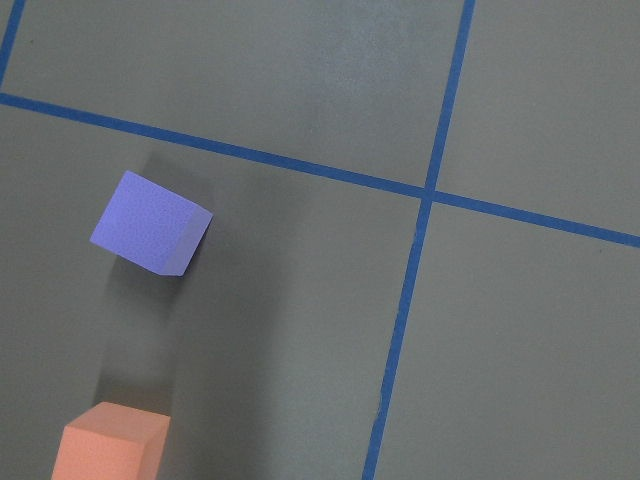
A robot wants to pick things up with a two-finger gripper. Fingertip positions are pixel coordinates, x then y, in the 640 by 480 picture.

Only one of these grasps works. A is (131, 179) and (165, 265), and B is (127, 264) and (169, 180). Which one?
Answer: B

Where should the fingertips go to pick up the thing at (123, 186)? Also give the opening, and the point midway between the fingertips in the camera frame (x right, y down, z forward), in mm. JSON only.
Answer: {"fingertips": [[131, 266], [183, 186]], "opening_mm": 78, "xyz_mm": [-134, -10, 380]}

